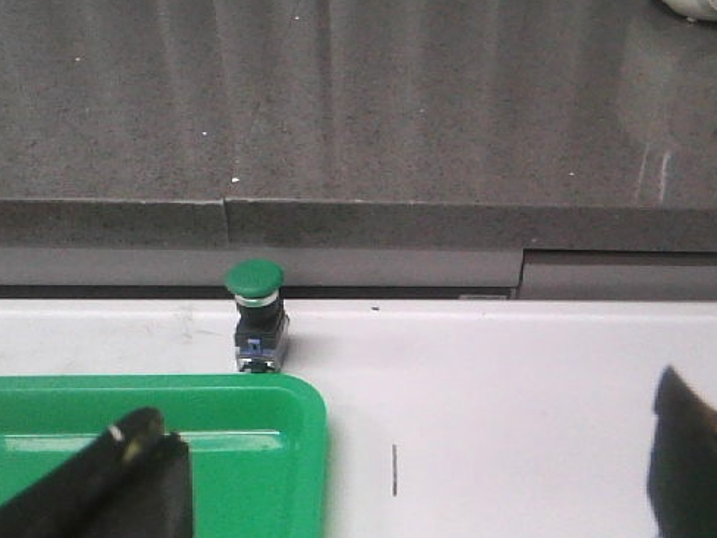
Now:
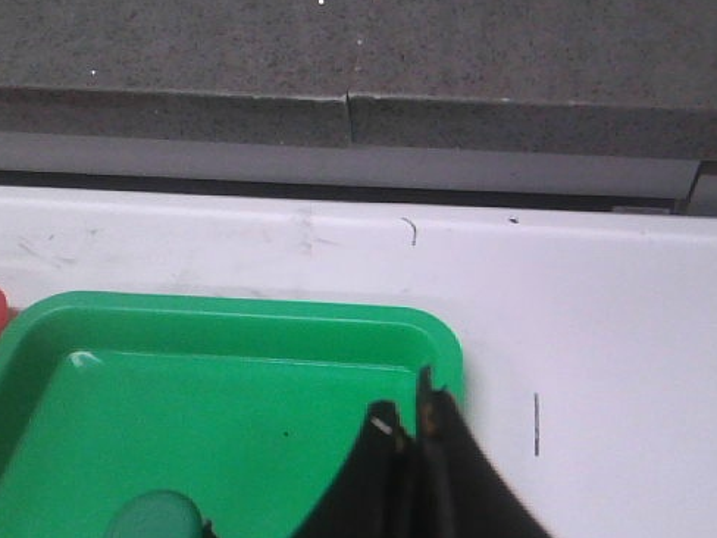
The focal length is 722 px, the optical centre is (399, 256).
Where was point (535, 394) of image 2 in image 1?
[393, 445]
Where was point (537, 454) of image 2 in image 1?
[394, 495]
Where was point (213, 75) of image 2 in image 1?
[105, 187]
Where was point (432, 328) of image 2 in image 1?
[300, 390]
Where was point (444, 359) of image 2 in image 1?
[310, 418]
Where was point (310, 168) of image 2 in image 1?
[193, 269]
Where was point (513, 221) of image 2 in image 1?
[375, 309]
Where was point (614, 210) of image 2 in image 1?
[460, 298]
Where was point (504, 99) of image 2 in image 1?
[357, 200]
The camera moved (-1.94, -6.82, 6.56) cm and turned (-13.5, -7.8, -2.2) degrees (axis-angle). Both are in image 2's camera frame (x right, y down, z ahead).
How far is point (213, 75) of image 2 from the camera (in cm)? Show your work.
In image 1: (105, 187)
Lens distortion: small
Without the rotation = (105, 187) rotated by (13.5, 7.8, 2.2) degrees = (209, 5)
Parallax in y = 5 - 75 = -70 px
Pixels from centre = 5 - 256 = -251 px
Depth = (focal length * move down - pixels from centre * move ahead) / parallax = (722 * (-6.82) - (-251) * 6.56) / (-70) = (-4924.04 - (-1646.56)) / (-70) = -3277.48 / (-70) = 46.8 cm
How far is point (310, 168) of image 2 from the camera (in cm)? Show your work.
In image 1: (193, 269)
Lens distortion: small
Without the rotation = (193, 269) rotated by (13.5, 7.8, 2.2) degrees = (296, 92)
Parallax in y = 92 - 168 = -76 px
Pixels from centre = 92 - 256 = -164 px
Depth = (focal length * move down - pixels from centre * move ahead) / parallax = (722 * (-6.82) - (-164) * 6.56) / (-76) = (-4924.04 - (-1075.84)) / (-76) = -3848.2 / (-76) = 50.6 cm
